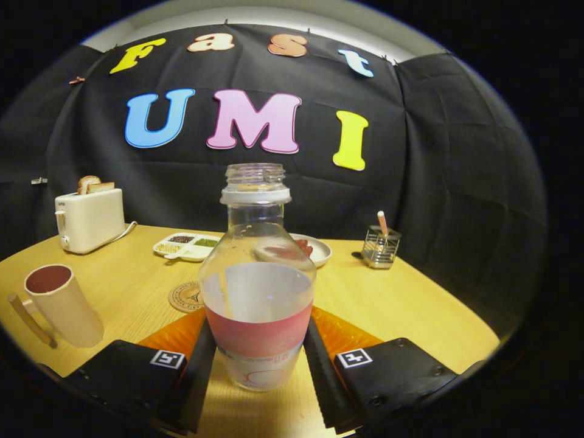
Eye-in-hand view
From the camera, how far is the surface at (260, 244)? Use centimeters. I'd say 8.7 cm.
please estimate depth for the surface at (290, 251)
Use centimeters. Looks like 9.2 cm.
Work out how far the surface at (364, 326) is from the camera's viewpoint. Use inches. That's 9.8 in.
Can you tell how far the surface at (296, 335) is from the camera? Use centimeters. That's 9.4 cm.
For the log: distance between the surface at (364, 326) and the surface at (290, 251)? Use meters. About 0.256 m.
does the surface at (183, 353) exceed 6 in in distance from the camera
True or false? False.
